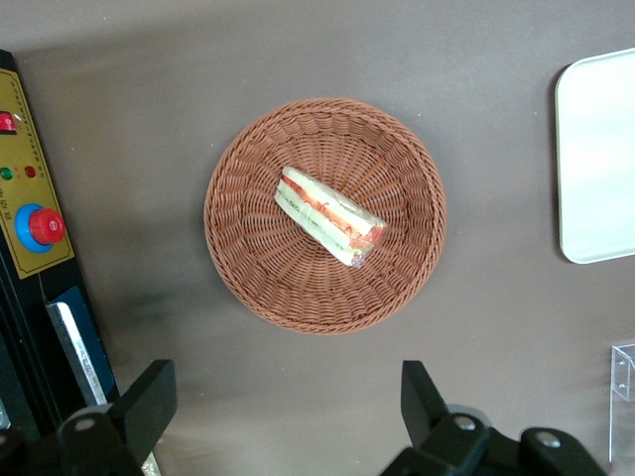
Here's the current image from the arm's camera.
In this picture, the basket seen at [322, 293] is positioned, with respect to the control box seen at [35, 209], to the right.
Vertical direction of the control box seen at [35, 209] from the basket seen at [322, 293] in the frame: up
